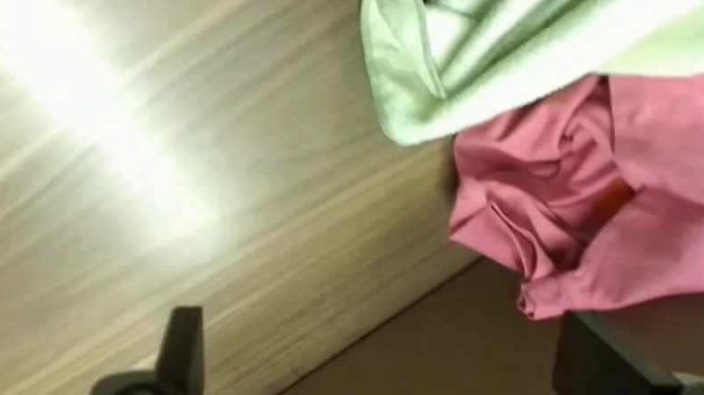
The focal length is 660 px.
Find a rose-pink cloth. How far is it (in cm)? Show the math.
Position in the image: (653, 145)
Edges: (626, 76), (680, 294)
Size in pixels = √((680 - 626)² + (294 - 76)²) = 225 px
Actual size ≈ 12.4 cm
Depth = focal length × actual size / size in pixels = 660 × 12.4 / 225 = 36.4 cm
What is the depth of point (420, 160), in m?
0.438
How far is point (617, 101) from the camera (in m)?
0.374
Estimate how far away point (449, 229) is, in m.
0.471
